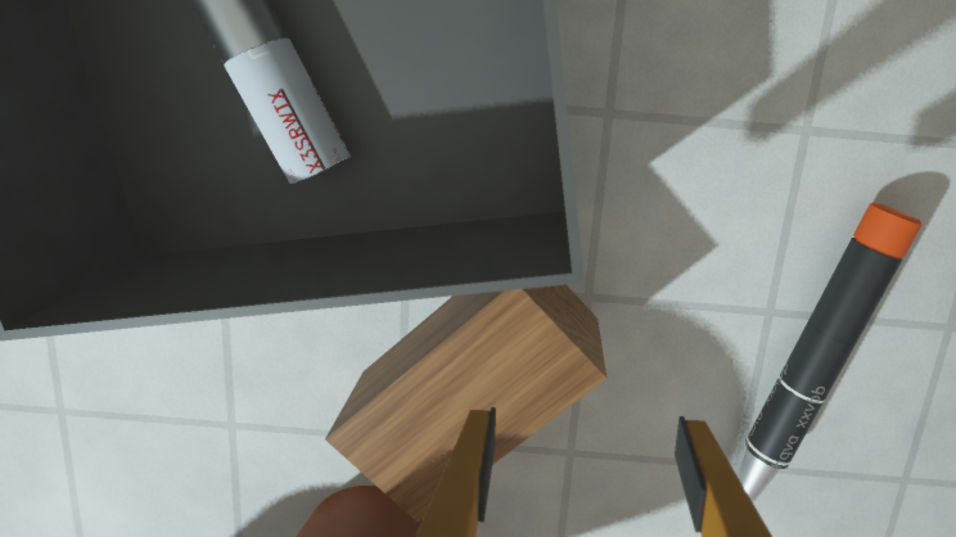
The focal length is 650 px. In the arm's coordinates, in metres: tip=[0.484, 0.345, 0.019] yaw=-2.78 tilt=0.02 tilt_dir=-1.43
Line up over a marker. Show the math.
Marker: pixel (826, 342)
Going straight down, the gripper lands at: (579, 350)
Error right in the image ≈ 0.075 m
Error up in the image ≈ -0.006 m
Image right, in the arm's axes = (cos(yaw), sin(yaw)) = (cos(-2.78), sin(-2.78)) = (-0.935, -0.354)
Image up, in the arm's axes = (-sin(yaw), cos(yaw)) = (0.354, -0.935)
Move = error right · image right + error up · image up = 0.075 · (-0.935, -0.354) + (-0.006) · (0.354, -0.935) = (-0.072, -0.021) m
Target = tip + move = (0.484, 0.345) + (-0.072, -0.021) = (0.412, 0.324) m
Distance to move = √((-0.072)² + (-0.021)²) = 0.075 m
Already lined up (within 0.02 m)? 0.075 ≥ 0.02, so no
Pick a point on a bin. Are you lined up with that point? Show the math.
Bin: pixel (189, 168)
Going straight down, the gripper lands at: (579, 350)
Error right in the image ≈ -0.118 m
Error up in the image ≈ 0.037 m
Image right, in the arm's axes = (cos(yaw), sin(yaw)) = (cos(-2.78), sin(-2.78)) = (-0.935, -0.354)
Image up, in the arm's axes = (-sin(yaw), cos(yaw)) = (0.354, -0.935)
Move = error right · image right + error up · image up = -0.118 · (-0.935, -0.354) + 0.037 · (0.354, -0.935) = (0.123, 0.007) m
Target = tip + move = (0.484, 0.345) + (0.123, 0.007) = (0.607, 0.352) m
Distance to move = √(0.123² + 0.007²) = 0.123 m
Lined up (within 0.02 m)? 0.123 ≥ 0.02, so no
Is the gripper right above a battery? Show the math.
Battery: pixel (256, 52)
Going straight down, the gripper lands at: (579, 350)
Error right in the image ≈ -0.087 m
Error up in the image ≈ 0.072 m
Image right, in the arm's axes = (cos(yaw), sin(yaw)) = (cos(-2.78), sin(-2.78)) = (-0.935, -0.354)
Image up, in the arm's axes = (-sin(yaw), cos(yaw)) = (0.354, -0.935)
Move = error right · image right + error up · image up = -0.087 · (-0.935, -0.354) + 0.072 · (0.354, -0.935) = (0.107, -0.037) m
Target = tip + move = (0.484, 0.345) + (0.107, -0.037) = (0.591, 0.308) m
Distance to move = √(0.107² + (-0.037)²) = 0.113 m
Lined up (within 0.02 m)? 0.113 ≥ 0.02, so no
